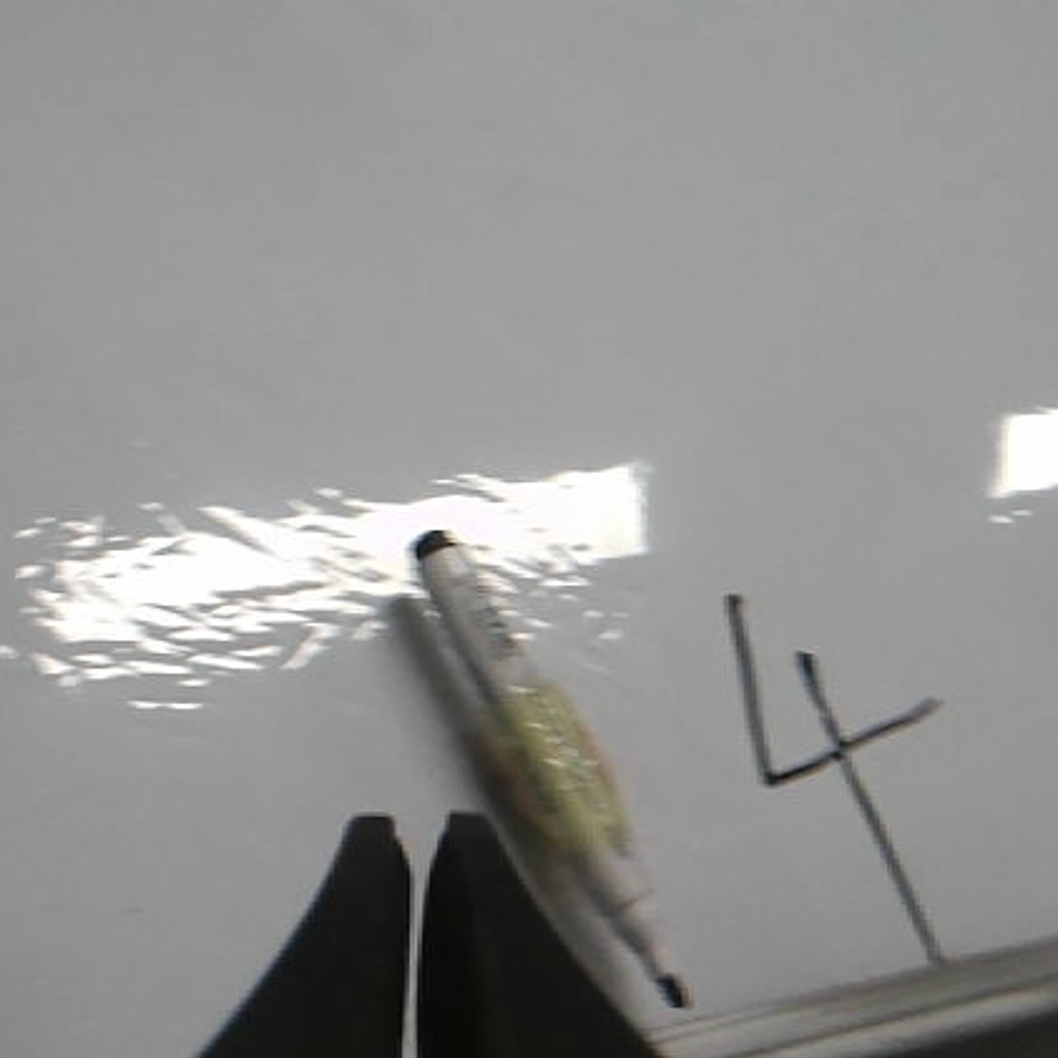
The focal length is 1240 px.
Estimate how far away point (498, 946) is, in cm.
8.8
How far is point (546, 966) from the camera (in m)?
0.086
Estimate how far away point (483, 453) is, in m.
0.372
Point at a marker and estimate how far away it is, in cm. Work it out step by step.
Pixel: (544, 747)
Endpoints: (511, 796), (597, 744)
Apparent size = √((597 - 511)² + (796 - 744)²) = 100 px
Real size ≈ 2.7 cm
Distance from the camera = focal length × real size / apparent size = 1240 × 2.7 / 100 = 33.5 cm
